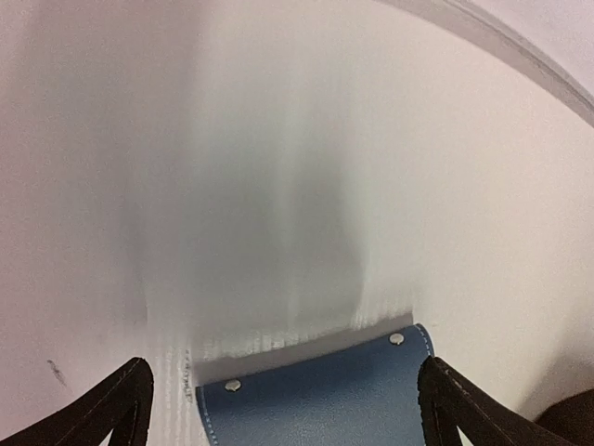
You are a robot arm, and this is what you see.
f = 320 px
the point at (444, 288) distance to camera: 14.2cm.
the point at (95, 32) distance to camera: 10.2cm.
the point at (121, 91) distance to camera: 10.7cm.
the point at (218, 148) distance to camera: 11.6cm.
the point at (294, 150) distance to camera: 12.3cm.
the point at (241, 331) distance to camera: 12.1cm.
